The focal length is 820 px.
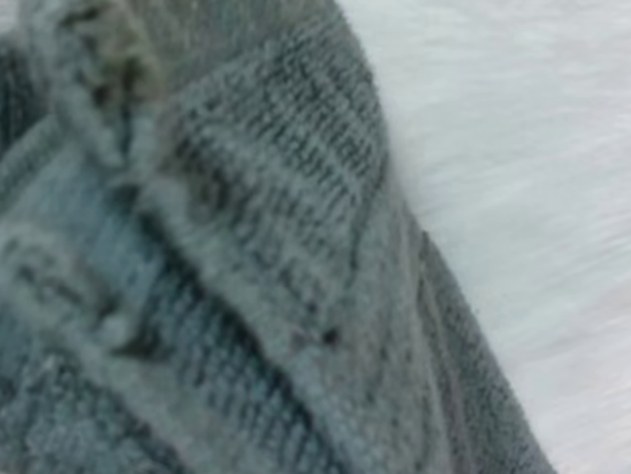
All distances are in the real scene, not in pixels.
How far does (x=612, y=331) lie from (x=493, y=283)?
0.048m

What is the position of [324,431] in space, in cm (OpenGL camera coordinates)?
(0.1, -2.7, -11.3)

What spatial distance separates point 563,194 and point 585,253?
20 mm

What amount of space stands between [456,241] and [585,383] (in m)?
0.064

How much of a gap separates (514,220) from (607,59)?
2.17 inches

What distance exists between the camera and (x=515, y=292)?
22.3 cm

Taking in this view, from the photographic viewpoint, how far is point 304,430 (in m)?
0.112

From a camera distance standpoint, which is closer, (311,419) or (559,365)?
(311,419)

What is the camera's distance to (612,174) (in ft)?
0.775

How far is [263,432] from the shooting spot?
110 mm

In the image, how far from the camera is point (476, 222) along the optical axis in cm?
21.5

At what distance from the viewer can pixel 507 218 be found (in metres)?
0.220

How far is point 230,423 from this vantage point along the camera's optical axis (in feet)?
0.359

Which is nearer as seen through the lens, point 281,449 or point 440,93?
point 281,449

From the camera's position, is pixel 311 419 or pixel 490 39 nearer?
pixel 311 419

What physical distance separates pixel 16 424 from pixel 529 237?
0.493ft

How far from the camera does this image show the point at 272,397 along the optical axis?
4.36 inches

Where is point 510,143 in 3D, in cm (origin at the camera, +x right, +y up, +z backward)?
(5.2, 2.5, -21.9)

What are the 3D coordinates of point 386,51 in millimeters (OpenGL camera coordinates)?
(17, 45, -201)

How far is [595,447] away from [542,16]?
12.5cm

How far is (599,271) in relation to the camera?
0.774 ft
